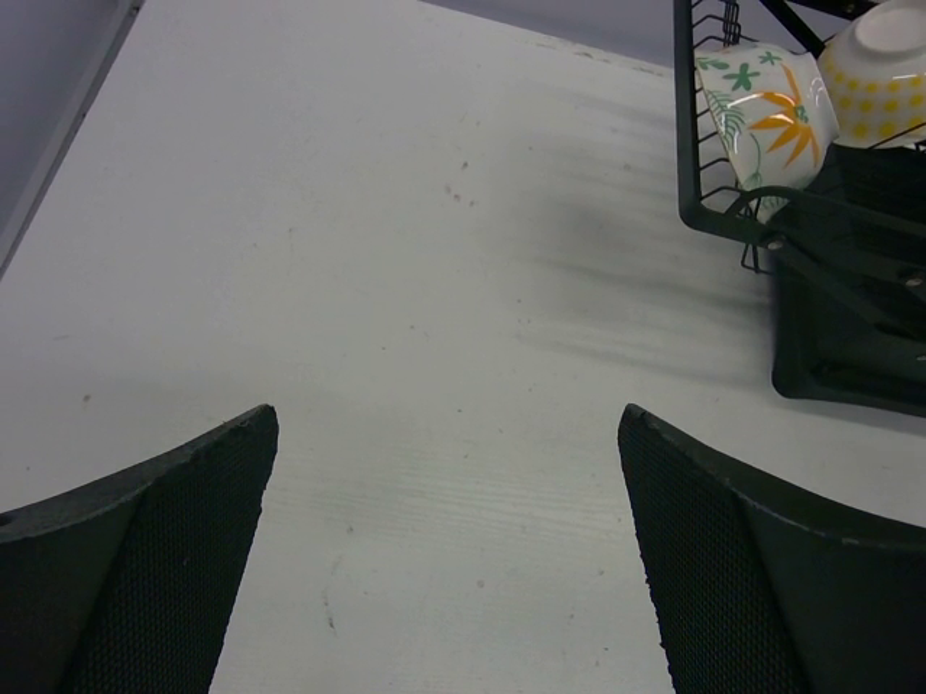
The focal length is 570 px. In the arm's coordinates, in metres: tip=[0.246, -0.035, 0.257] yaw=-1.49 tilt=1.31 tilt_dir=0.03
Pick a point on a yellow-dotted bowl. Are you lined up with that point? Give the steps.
Yellow-dotted bowl: pixel (873, 65)
Where the gripper would land if lowered straight down: (381, 553)
Offset right in the image ≈ 0.306 m
Offset up in the image ≈ 0.307 m
Image right, in the arm's axes = (cos(yaw), sin(yaw)) = (cos(-1.49), sin(-1.49)) = (0.081, -0.997)
Image up, in the arm's axes = (-sin(yaw), cos(yaw)) = (0.997, 0.081)
Move = offset right * image right + offset up * image up = 0.306 * (0.081, -0.997) + 0.307 * (0.997, 0.081) = (0.331, -0.280) m
New position = tip + move = (0.246, -0.035) + (0.331, -0.280) = (0.577, -0.315) m
Distance to move = sqrt(0.331^2 + (-0.280)^2) = 0.434 m
Lined up (within 0.02 m)? 0.434 >= 0.02, so no
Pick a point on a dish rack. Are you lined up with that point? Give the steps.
Dish rack: pixel (844, 252)
Where the gripper would land if lowered straight down: (381, 553)
Offset right in the image ≈ 0.243 m
Offset up in the image ≈ 0.150 m
Image right, in the arm's axes = (cos(yaw), sin(yaw)) = (cos(-1.49), sin(-1.49)) = (0.081, -0.997)
Image up, in the arm's axes = (-sin(yaw), cos(yaw)) = (0.997, 0.081)
Move = offset right * image right + offset up * image up = 0.243 * (0.081, -0.997) + 0.150 * (0.997, 0.081) = (0.169, -0.230) m
New position = tip + move = (0.246, -0.035) + (0.169, -0.230) = (0.415, -0.265) m
Distance to move = sqrt(0.169^2 + (-0.230)^2) = 0.285 m
Lined up (within 0.02 m)? 0.285 >= 0.02, so no
